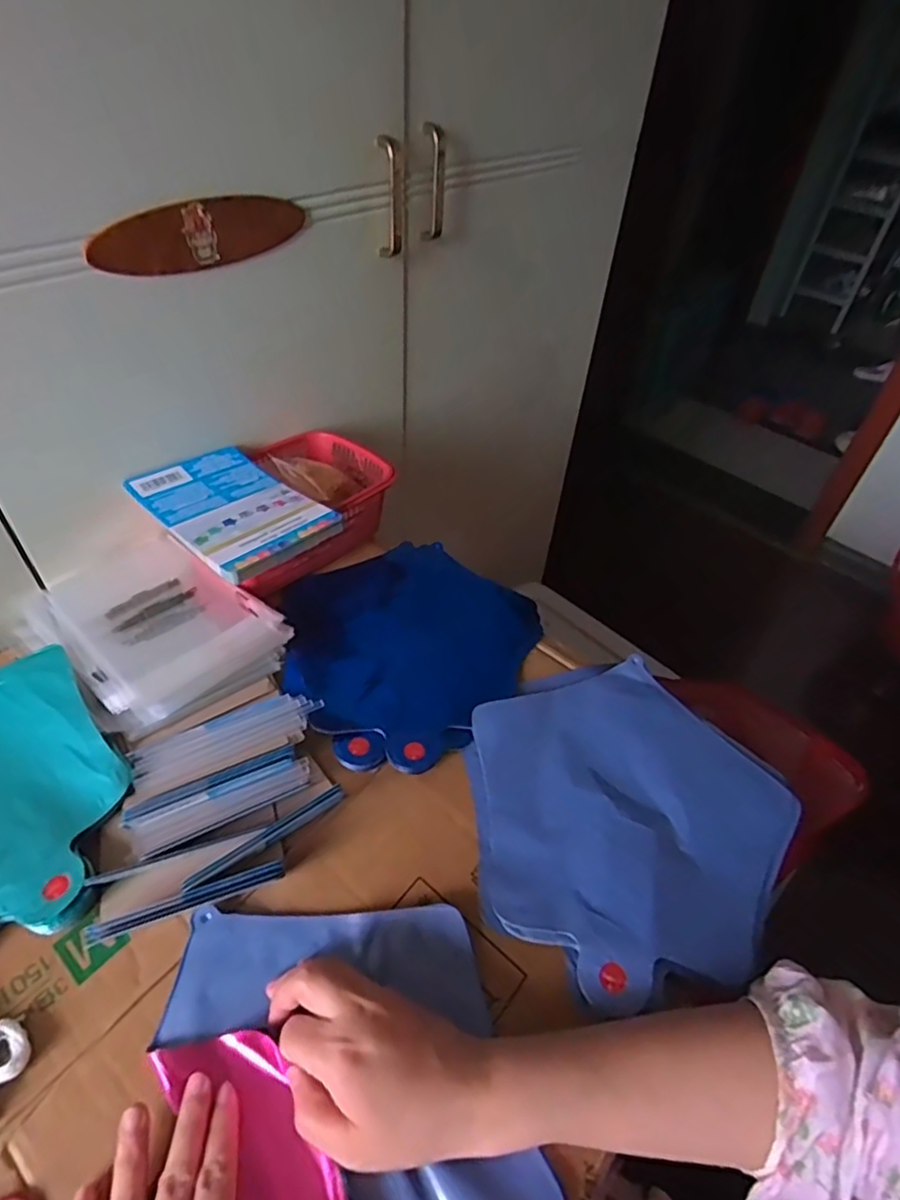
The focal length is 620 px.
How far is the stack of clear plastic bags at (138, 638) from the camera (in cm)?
53.8
